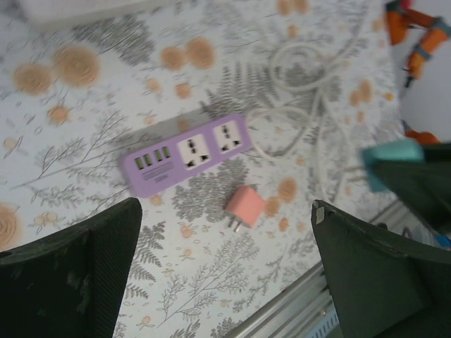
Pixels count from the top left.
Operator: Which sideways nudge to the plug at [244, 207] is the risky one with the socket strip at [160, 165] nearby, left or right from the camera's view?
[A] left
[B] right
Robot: A
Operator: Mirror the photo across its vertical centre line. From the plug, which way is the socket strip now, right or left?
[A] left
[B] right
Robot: B
